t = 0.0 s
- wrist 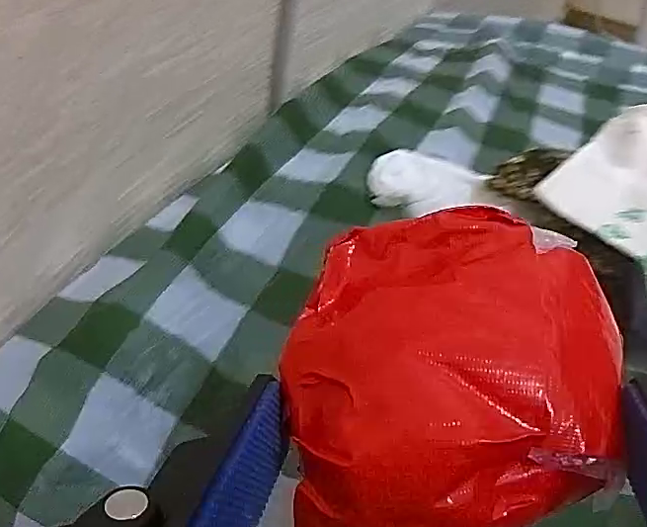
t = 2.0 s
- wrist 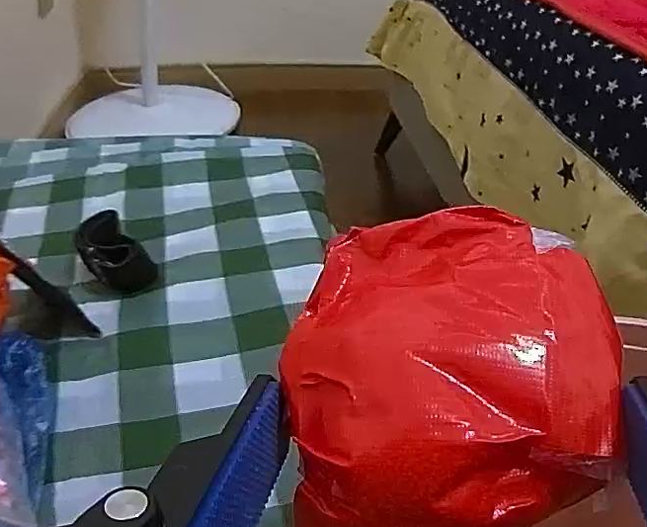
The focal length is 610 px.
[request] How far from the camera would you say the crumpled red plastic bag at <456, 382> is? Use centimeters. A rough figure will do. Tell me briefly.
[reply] That's 10 cm.
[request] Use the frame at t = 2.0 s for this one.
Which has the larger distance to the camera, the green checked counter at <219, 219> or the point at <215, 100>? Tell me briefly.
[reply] Farther: the point at <215, 100>
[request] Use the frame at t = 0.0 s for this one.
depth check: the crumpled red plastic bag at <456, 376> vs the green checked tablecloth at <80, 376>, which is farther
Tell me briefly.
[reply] That's the green checked tablecloth.
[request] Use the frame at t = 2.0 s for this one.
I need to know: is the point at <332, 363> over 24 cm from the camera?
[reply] no
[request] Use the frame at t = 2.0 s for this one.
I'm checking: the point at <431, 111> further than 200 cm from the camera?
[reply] no
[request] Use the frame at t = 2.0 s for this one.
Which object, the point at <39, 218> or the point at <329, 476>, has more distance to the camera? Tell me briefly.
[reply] That would be the point at <39, 218>.
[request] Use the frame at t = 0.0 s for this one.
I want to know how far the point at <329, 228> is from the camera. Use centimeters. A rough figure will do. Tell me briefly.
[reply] 27 cm or so.
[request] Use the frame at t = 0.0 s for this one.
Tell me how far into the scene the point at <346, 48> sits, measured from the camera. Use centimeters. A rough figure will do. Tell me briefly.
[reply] Its depth is about 43 cm.
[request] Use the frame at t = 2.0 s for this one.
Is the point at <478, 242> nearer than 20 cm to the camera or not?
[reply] yes
